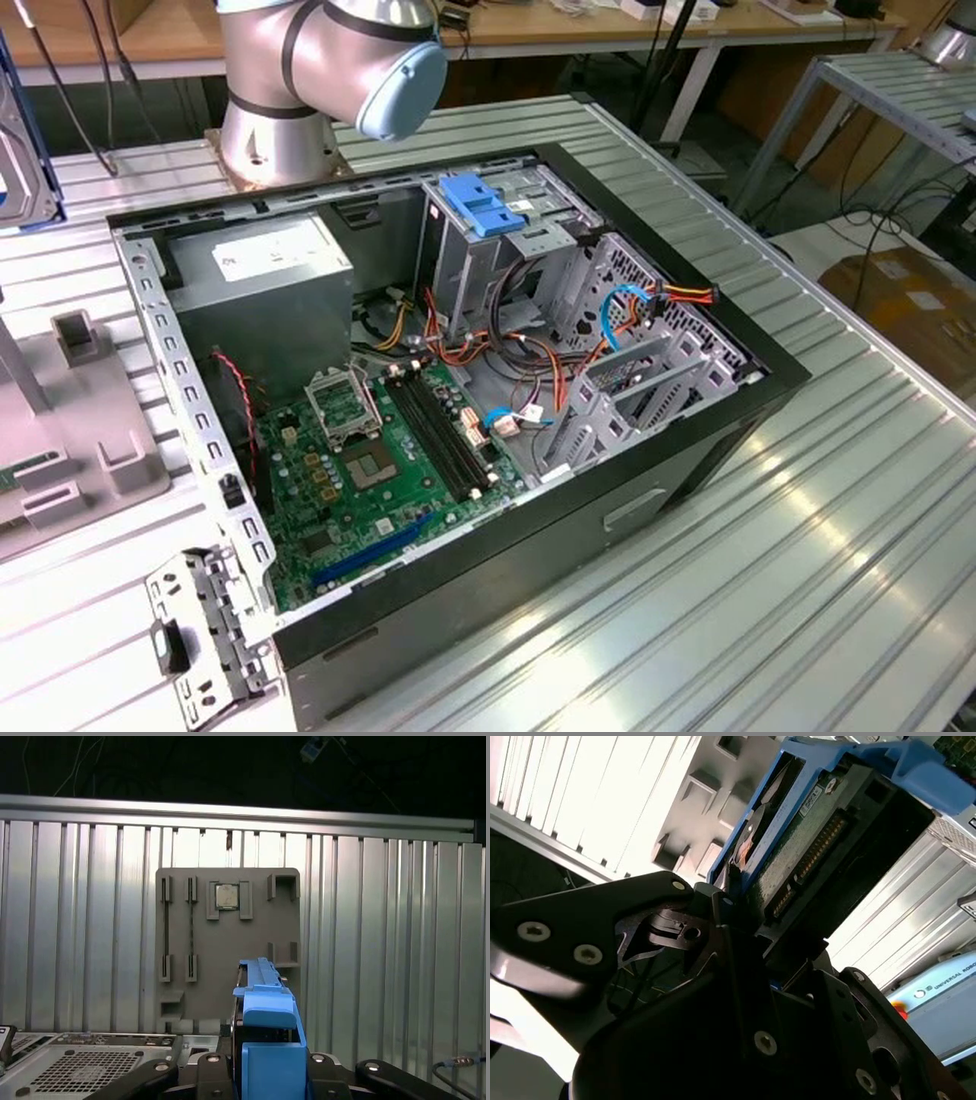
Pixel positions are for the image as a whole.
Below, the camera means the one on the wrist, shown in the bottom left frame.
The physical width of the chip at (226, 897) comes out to 3.1 cm.
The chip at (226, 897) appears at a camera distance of 42.5 cm.
